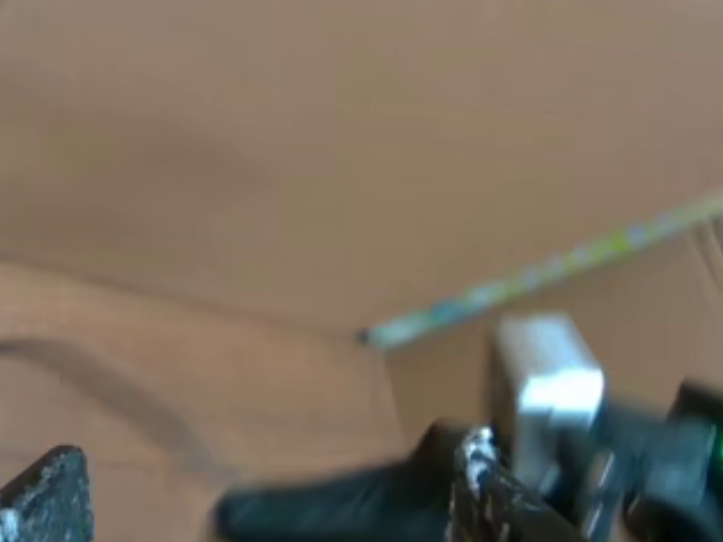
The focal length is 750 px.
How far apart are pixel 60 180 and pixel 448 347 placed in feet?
2.046

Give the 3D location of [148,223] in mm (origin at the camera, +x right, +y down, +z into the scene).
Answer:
(-186, -41, 632)

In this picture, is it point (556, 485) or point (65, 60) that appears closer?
point (556, 485)

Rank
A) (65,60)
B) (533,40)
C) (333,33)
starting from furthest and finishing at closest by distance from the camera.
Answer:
(533,40)
(333,33)
(65,60)

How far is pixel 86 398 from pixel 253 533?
0.440 metres

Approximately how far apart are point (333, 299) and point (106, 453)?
1.115 feet

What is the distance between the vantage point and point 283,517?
9.70 inches

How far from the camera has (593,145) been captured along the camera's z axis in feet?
2.250

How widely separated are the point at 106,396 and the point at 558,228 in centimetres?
50.4

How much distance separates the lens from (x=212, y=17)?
43.3 centimetres

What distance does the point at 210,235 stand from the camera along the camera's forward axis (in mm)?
675

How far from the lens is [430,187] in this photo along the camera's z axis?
0.691 metres

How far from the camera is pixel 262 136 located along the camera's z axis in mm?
556

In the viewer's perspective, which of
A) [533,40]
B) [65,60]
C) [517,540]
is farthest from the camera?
[533,40]

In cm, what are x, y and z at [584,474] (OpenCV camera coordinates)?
(6.3, 5.8, 22.7)

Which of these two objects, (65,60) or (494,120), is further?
(494,120)

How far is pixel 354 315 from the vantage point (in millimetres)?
950

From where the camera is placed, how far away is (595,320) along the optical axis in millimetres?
932

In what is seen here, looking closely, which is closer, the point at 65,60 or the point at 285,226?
the point at 65,60

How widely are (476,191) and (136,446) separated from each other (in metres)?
0.391

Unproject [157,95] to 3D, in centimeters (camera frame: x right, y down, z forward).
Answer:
(-13.7, -11.8, 48.3)

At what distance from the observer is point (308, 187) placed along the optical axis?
0.640 metres

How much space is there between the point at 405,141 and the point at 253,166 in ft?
0.410
